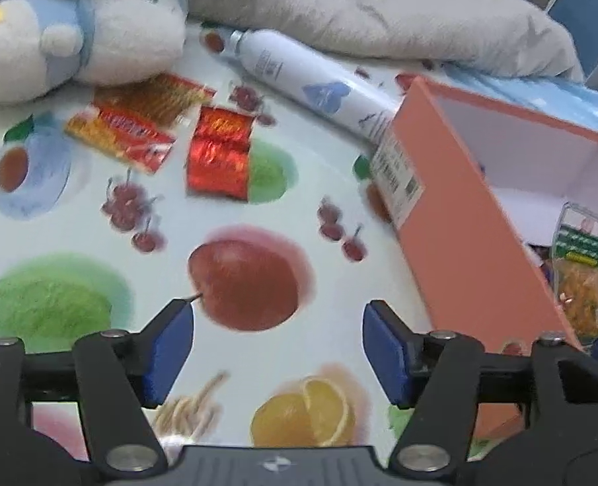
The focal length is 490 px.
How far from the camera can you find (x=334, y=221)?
1.462ft

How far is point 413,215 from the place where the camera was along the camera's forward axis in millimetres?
434

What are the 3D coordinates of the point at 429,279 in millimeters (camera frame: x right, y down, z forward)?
(110, 32, 411)

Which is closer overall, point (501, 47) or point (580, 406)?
point (580, 406)

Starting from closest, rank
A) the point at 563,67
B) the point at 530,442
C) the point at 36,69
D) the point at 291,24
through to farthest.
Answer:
1. the point at 530,442
2. the point at 36,69
3. the point at 291,24
4. the point at 563,67

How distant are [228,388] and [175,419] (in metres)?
0.042

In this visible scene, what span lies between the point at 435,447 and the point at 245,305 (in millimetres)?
294

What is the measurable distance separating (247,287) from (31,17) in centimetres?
28.8

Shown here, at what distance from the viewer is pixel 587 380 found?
0.082 meters

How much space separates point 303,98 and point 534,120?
0.268 m

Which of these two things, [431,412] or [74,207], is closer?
[431,412]

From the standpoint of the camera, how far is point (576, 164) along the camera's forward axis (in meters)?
0.585

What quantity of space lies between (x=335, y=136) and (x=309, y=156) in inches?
2.16

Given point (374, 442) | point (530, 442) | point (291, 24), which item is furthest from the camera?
point (291, 24)

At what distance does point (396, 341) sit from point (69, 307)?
0.832 ft

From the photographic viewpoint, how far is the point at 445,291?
1.274ft

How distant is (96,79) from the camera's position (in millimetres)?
415

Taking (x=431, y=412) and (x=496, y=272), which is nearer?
(x=431, y=412)

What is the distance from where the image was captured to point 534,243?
0.538 m

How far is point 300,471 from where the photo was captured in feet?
0.200

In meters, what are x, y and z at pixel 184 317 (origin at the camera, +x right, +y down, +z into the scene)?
(-0.030, 0.020, 0.128)

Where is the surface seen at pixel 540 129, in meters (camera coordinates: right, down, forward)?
(0.287, -0.128, 0.523)

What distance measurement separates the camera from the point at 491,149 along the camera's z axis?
0.529 m
